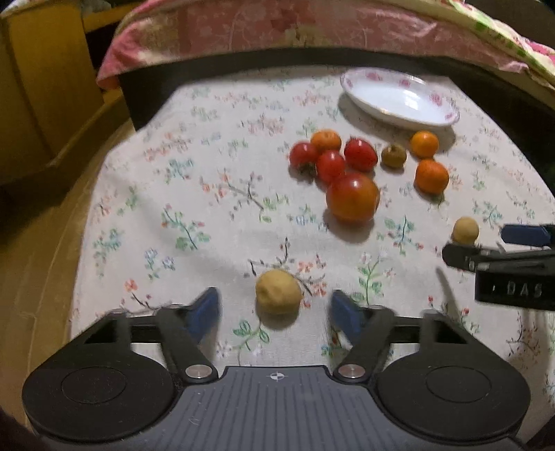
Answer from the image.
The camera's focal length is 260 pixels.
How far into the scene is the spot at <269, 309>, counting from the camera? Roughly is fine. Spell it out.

Fifteen centimetres

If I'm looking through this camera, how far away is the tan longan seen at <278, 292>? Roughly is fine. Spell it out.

Fifteen centimetres

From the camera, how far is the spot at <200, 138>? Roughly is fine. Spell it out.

Twenty-eight centimetres

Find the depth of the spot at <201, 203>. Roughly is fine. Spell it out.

Twenty-one centimetres

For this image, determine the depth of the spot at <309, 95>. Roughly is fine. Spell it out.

Thirty-four centimetres

